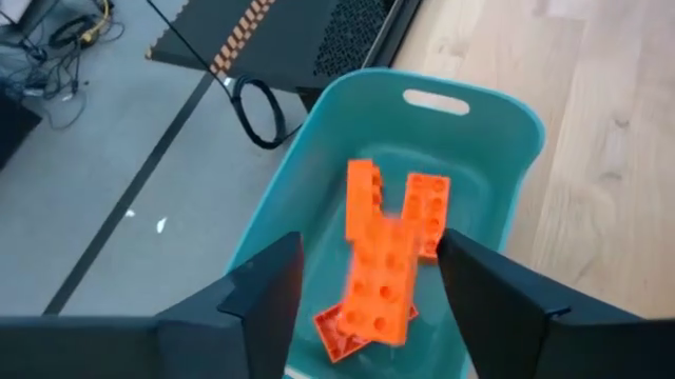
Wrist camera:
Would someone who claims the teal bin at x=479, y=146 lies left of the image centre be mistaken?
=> yes
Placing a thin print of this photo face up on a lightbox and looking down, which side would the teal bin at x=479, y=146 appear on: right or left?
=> right
